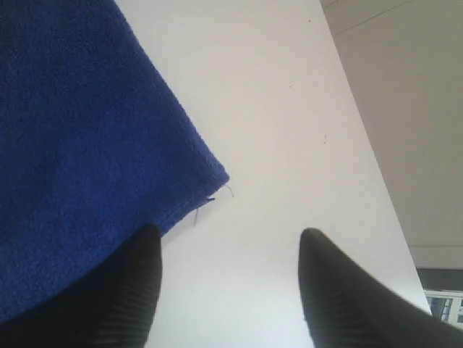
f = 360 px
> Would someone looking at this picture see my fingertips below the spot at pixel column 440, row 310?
No.
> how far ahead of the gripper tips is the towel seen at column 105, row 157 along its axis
I'd say 0.055 meters.
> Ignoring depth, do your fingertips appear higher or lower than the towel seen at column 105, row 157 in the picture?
The fingertips are lower in the picture.
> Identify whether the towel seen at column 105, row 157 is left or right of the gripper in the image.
The towel seen at column 105, row 157? left.
